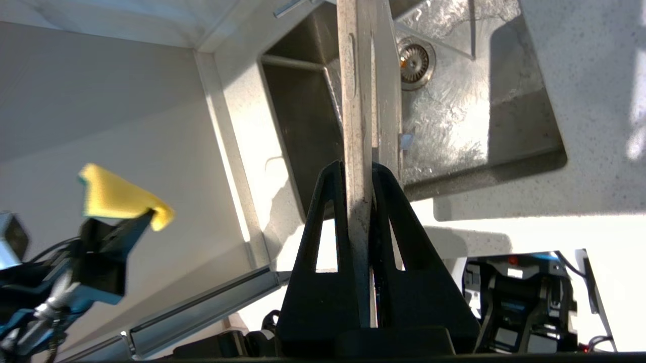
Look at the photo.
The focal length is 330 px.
depth of the surface at x=597, y=61 (centimeters) ... 35.9
the surface at x=534, y=170 distance from lens (centimeters) ... 44.4
the surface at x=596, y=164 depth from viewpoint (centimeters) ... 37.4
